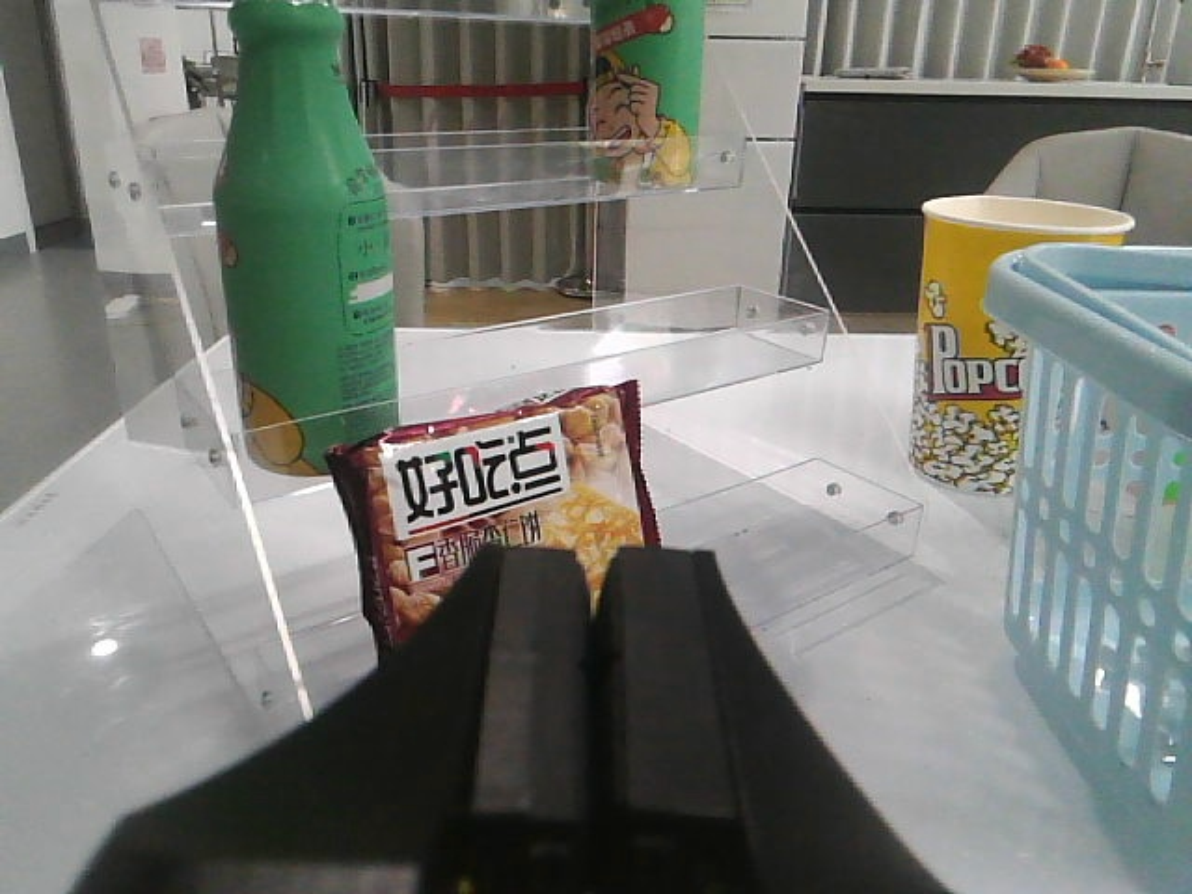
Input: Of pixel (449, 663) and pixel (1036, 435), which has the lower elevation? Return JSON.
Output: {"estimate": "pixel (1036, 435)"}
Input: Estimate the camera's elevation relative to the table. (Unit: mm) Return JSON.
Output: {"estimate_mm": 266}
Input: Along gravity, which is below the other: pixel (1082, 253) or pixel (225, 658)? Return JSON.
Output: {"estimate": "pixel (225, 658)"}
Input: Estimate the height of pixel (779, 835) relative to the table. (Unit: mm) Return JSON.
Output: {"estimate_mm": 212}
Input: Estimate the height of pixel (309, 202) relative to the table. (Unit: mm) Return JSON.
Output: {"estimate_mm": 212}
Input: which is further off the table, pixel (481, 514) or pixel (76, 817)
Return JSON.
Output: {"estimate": "pixel (481, 514)"}
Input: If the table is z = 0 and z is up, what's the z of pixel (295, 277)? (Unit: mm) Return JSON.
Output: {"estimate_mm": 184}
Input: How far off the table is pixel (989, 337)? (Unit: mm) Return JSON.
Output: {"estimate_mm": 110}
